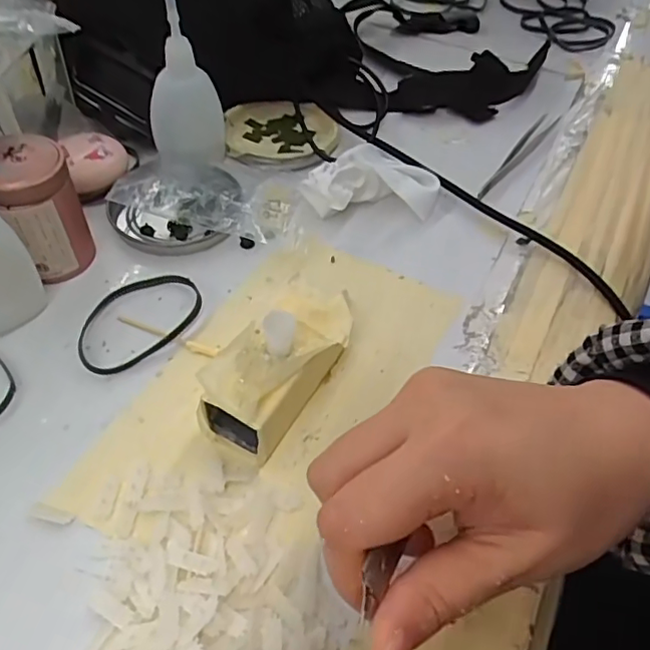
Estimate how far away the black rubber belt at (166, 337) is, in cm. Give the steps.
Opposite edges: (78, 356), (194, 284)
Physical size across the view ≈ 7.1 cm
Size in pixels = √((194 - 78)² + (356 - 284)²) = 137 px
Focal length ≈ 600 px
Distance = focal length · physical size / size in pixels = 600 · 7.1 / 137 = 31.1 cm
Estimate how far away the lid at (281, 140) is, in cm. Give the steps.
Opposite edges: (225, 135), (339, 135)
Physical size across the view ≈ 7.9 cm
Size in pixels = 339 - 225 = 114 px
Distance = focal length · physical size / size in pixels = 600 · 7.9 / 114 = 41.6 cm
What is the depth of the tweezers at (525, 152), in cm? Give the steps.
Opposite edges: (477, 197), (562, 115)
Physical size across the view ≈ 8.3 cm
Size in pixels = √((562 - 477)² + (197 - 115)²) = 118 px
Distance = focal length · physical size / size in pixels = 600 · 8.3 / 118 = 42.2 cm
